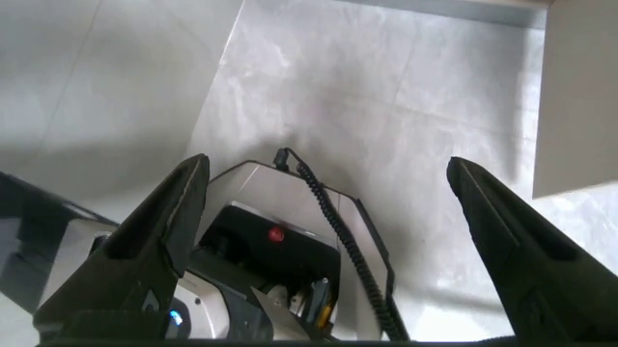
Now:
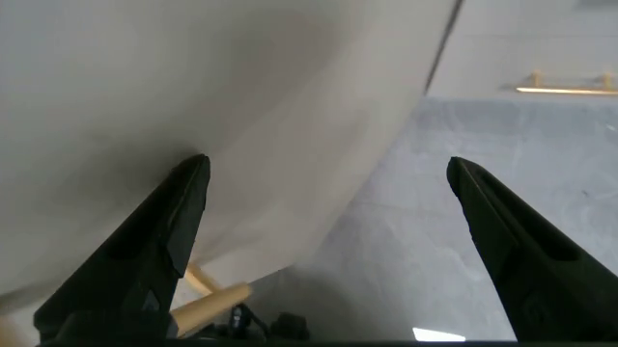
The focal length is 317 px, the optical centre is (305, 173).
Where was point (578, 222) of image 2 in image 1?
out of view
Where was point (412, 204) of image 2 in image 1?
[502, 130]
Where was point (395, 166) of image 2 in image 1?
[492, 93]
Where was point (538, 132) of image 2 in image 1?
out of view
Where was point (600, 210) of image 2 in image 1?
out of view
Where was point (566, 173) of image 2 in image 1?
out of view
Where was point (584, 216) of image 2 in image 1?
out of view
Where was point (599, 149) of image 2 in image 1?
out of view
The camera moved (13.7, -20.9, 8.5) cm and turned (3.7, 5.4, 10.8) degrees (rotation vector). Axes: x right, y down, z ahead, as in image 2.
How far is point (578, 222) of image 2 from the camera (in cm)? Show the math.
In image 1: out of view, so can't triangulate
Depth by eye ≈ 64.0 cm
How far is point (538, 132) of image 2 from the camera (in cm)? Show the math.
In image 1: out of view, so can't triangulate
Depth by eye ≈ 68.1 cm
